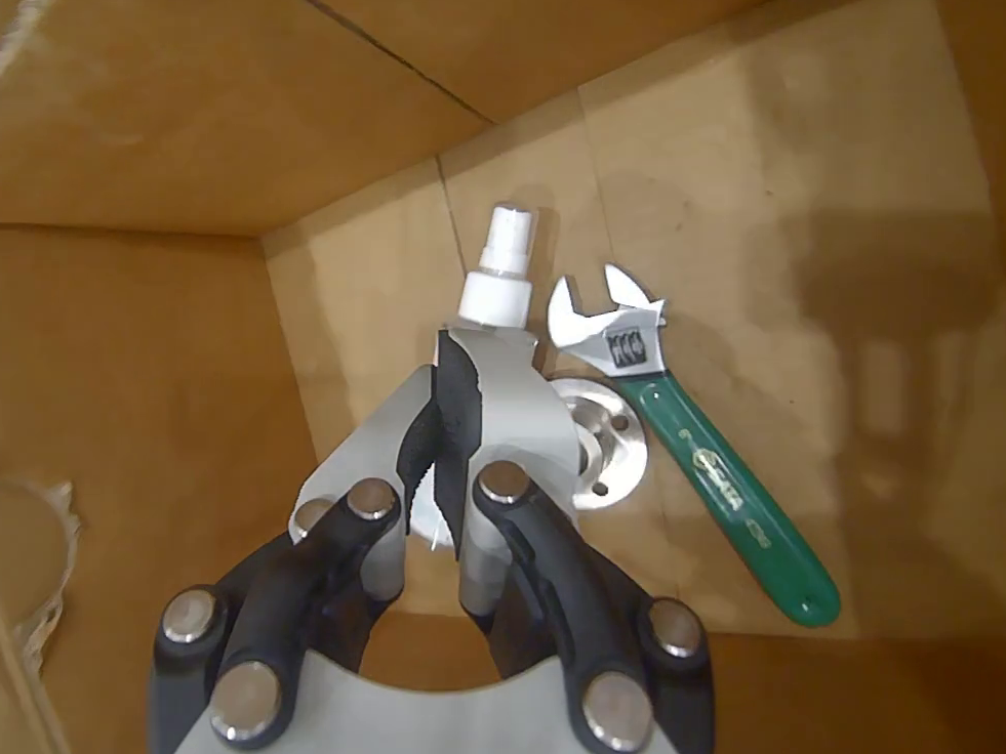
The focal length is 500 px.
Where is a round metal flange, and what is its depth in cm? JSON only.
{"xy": [613, 449], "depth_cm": 18.8}
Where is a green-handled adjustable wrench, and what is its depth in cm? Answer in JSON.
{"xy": [622, 343], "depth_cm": 17.7}
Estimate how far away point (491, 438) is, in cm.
9.9
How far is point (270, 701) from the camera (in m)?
0.054
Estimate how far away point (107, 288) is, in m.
0.196
